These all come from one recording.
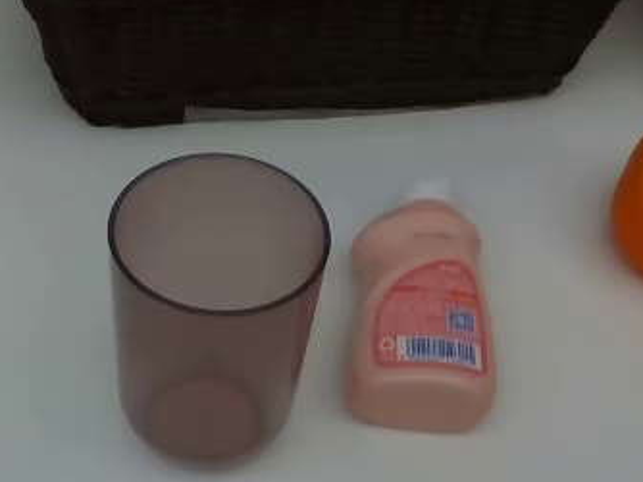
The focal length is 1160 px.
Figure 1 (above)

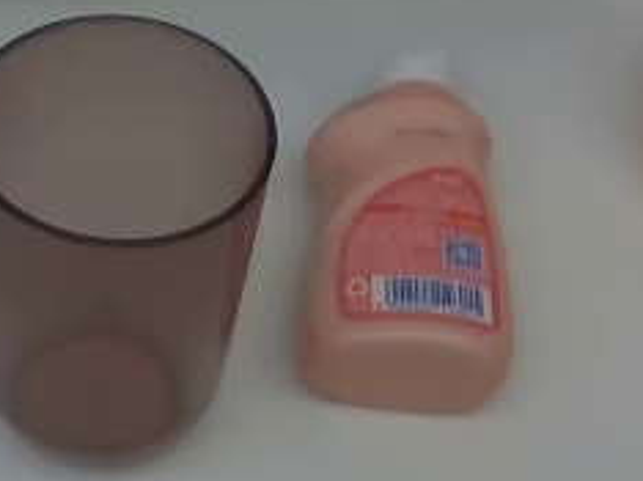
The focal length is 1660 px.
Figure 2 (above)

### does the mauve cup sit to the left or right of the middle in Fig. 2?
left

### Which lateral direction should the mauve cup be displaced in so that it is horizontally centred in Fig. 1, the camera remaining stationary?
right

